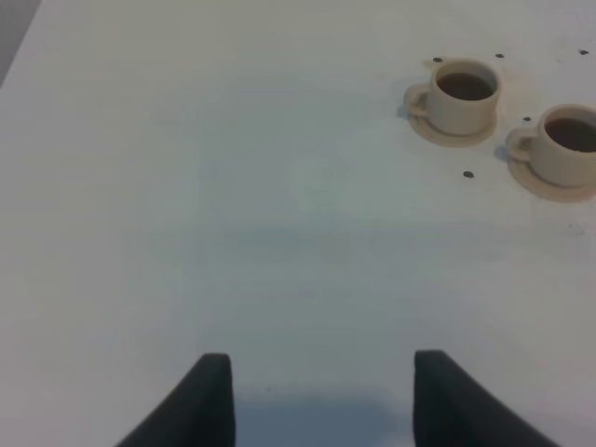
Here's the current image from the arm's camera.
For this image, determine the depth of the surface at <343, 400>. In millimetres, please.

around 201 mm

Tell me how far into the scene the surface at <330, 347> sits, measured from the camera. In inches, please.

around 8.4 in

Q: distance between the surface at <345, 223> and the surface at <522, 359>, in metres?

around 0.089 m

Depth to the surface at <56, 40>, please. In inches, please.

around 12.8 in

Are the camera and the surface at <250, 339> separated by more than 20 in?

no

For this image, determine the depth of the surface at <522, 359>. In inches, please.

around 8.3 in

